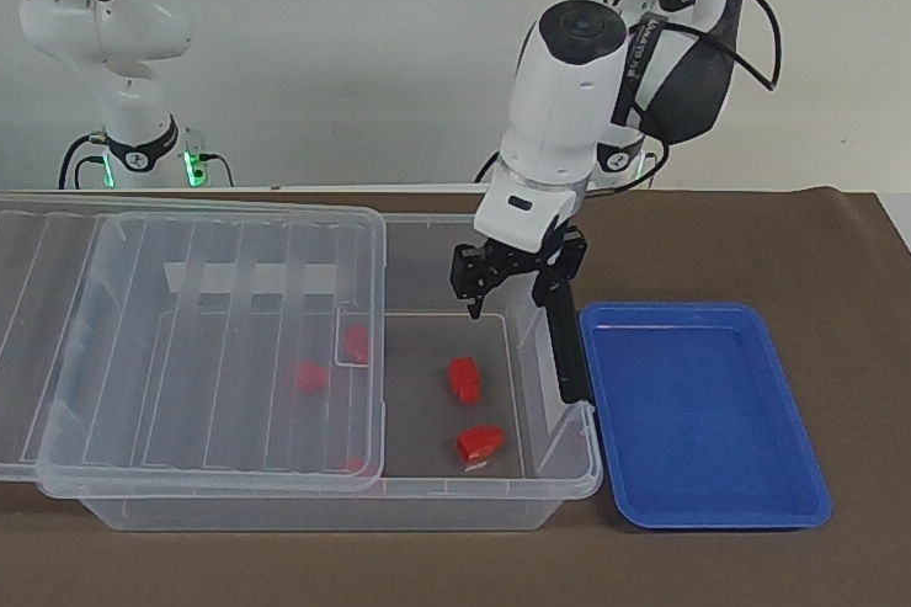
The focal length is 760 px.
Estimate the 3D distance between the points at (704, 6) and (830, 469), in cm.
61.7
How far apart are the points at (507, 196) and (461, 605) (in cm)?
47.4
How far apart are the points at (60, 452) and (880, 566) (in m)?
0.943
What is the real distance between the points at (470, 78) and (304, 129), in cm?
43.3
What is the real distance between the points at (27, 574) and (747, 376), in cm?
95.7
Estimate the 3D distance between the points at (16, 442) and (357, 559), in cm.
39.6
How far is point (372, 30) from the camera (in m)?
1.697
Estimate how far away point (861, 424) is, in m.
1.012
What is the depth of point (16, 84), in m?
1.766
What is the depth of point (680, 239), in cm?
119.4
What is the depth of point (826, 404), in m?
1.025
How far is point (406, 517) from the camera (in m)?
0.919
